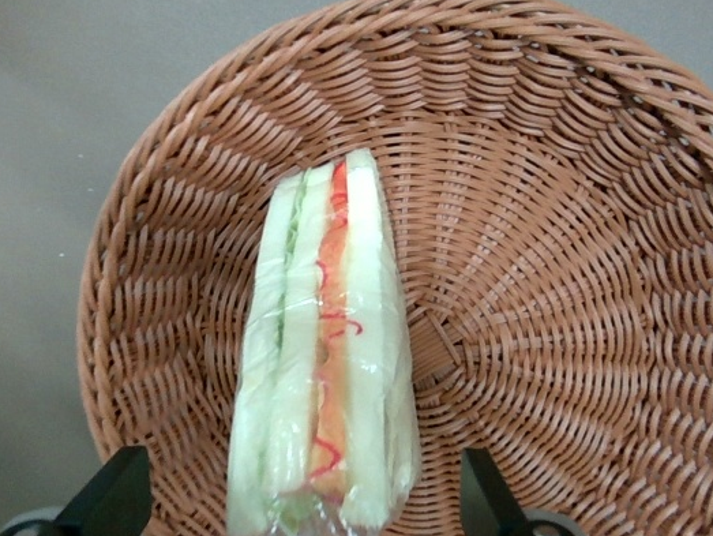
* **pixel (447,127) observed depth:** 23.8 cm
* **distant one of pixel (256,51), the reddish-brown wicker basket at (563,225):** the reddish-brown wicker basket at (563,225)
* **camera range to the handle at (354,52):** not in the image
